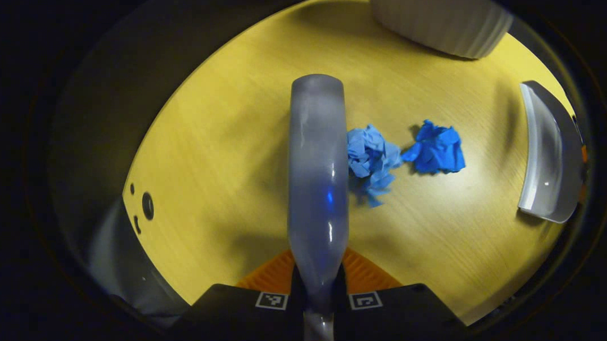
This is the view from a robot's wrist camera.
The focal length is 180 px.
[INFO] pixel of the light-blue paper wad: (370,160)
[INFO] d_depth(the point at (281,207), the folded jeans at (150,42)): no folded jeans visible
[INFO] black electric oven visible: false
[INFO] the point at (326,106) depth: 4.5 in
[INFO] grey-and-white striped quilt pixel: not found
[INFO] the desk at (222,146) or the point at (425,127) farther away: the desk at (222,146)
